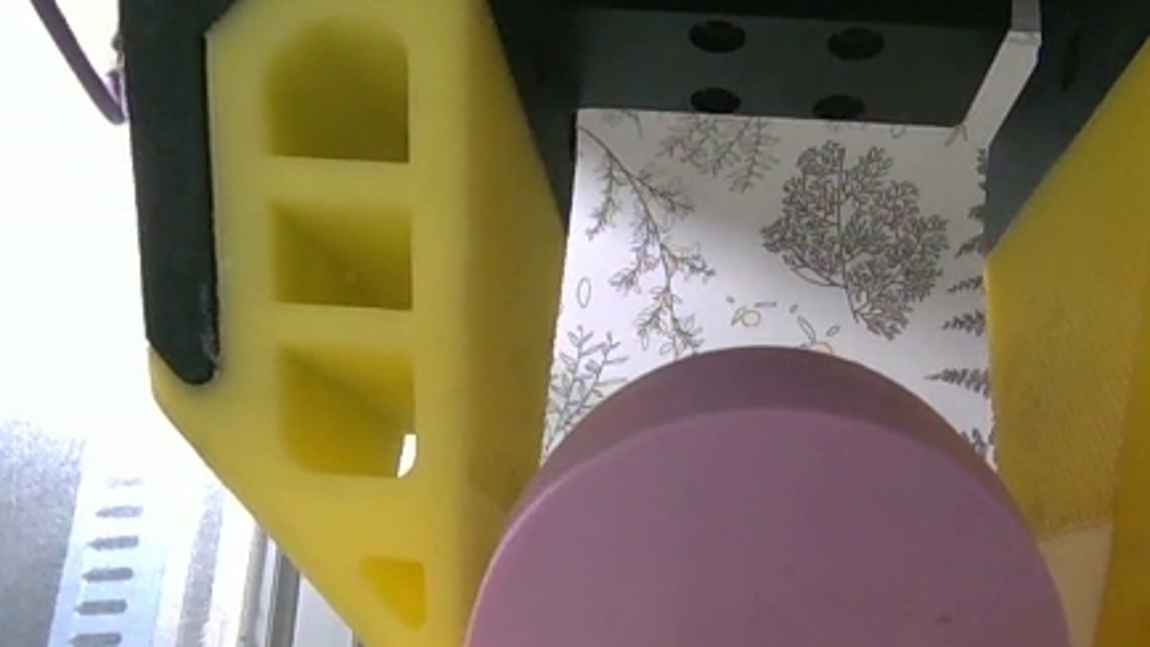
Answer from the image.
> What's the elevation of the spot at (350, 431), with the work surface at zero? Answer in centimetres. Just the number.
22.5
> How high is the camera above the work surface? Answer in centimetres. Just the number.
29.8
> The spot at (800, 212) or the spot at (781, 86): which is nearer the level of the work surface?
spot at (800, 212)
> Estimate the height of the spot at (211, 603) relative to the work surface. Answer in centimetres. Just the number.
0.0
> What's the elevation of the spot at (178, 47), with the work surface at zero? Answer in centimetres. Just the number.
24.7
